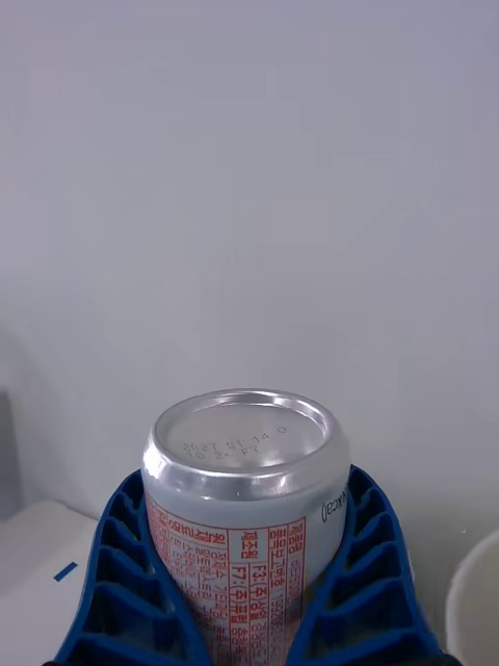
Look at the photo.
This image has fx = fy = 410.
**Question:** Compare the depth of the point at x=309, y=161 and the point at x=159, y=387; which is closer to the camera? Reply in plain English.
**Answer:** Comparing the point at x=309, y=161 with the point at x=159, y=387, the nearer to the camera is the point at x=309, y=161.

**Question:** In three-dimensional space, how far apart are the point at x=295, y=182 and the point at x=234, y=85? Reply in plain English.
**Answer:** Going straight from the point at x=295, y=182 to the point at x=234, y=85 covers 10.7 cm.

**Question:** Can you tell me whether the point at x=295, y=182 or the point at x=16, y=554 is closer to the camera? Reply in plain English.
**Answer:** Looking at the point at x=295, y=182 and the point at x=16, y=554, the camera sits closer to the point at x=295, y=182.

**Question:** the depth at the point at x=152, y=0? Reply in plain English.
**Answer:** The point at x=152, y=0 lies at roughly 38.7 cm from the camera.

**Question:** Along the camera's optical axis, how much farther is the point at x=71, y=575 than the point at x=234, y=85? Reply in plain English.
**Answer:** Along the optical axis, the point at x=71, y=575 is offset behind the point at x=234, y=85 by 26.4 cm.

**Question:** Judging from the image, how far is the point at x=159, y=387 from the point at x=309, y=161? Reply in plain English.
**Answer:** The real-world distance between the point at x=159, y=387 and the point at x=309, y=161 is approximately 34.0 cm.

